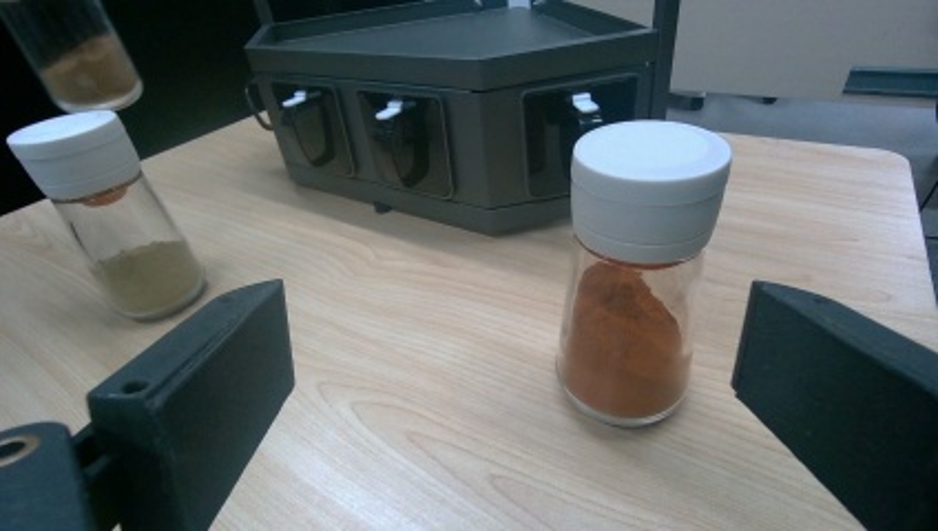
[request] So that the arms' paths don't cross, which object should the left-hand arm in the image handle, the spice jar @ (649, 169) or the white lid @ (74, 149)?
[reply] The white lid.
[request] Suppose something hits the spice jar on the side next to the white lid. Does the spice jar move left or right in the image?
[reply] Right.
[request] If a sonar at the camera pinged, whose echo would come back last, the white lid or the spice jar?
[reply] The white lid.
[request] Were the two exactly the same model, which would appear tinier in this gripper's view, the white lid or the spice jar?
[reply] The white lid.
